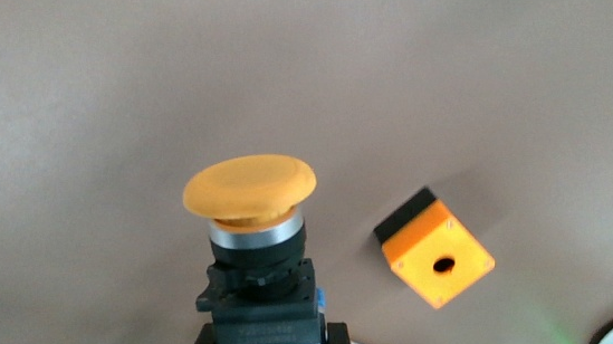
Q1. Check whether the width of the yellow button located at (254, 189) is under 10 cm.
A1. yep

